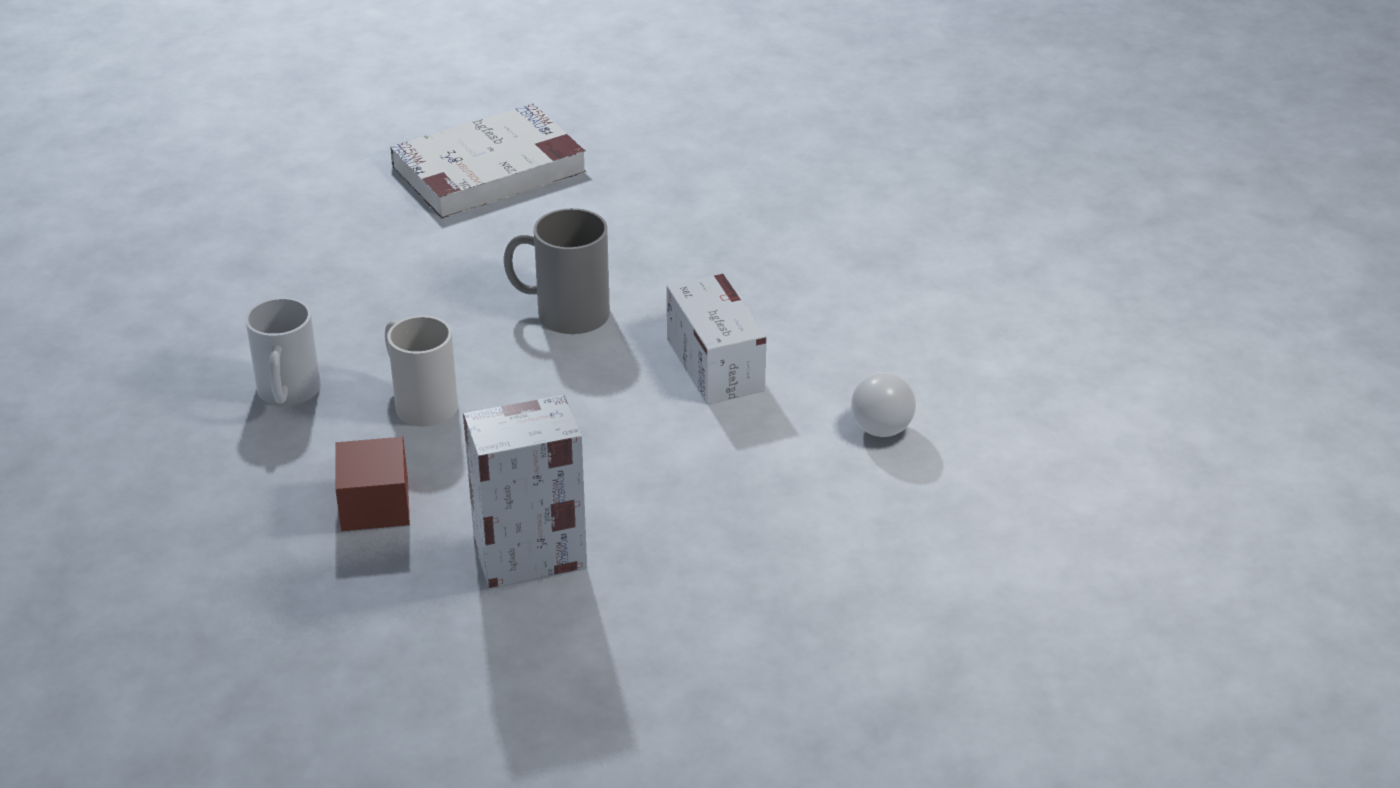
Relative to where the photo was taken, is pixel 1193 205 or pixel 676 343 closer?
pixel 676 343

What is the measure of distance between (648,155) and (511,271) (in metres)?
0.36

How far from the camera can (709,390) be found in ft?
6.95

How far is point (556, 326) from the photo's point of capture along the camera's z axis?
2.22 m

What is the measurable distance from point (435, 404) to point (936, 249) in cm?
63.9

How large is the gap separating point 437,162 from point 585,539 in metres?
0.71

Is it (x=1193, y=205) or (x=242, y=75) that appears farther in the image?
(x=242, y=75)

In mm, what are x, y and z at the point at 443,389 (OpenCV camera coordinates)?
(-264, -5, 2080)

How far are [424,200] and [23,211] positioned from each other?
47.6 cm

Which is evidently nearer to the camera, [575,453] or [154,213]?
[575,453]

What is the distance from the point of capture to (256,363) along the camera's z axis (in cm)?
210.2

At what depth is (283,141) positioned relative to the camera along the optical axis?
2545mm

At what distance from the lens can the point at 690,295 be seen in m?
2.16

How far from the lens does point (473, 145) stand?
2480 mm

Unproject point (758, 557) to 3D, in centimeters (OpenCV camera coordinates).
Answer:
(5.6, 15.7, 194.4)

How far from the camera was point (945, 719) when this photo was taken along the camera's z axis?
178.0cm

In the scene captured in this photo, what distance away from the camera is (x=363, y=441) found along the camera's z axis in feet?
6.54
